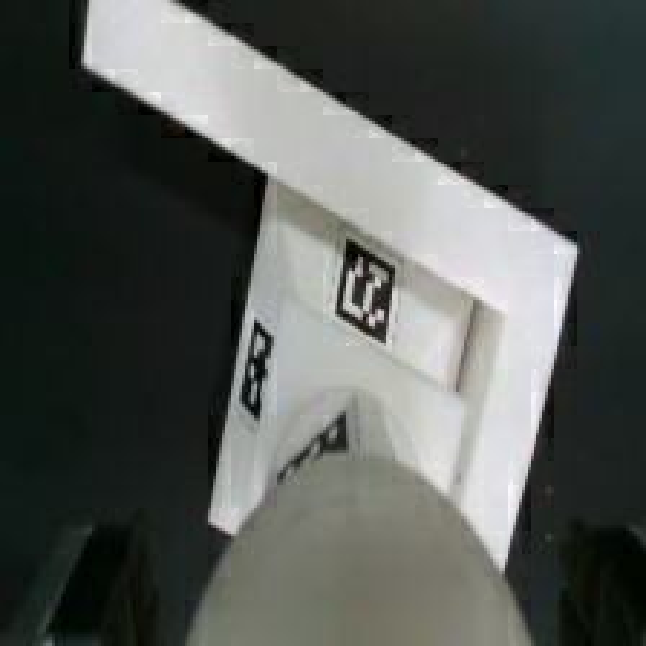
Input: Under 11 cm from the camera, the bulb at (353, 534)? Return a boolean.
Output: true
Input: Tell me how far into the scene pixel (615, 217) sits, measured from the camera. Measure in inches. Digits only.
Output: 7.3
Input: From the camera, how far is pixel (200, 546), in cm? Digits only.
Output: 20.0
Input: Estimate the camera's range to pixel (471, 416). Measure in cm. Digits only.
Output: 16.8
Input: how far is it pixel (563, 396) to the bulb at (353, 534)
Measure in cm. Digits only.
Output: 16.3
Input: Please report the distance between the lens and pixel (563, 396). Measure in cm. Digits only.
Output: 19.3
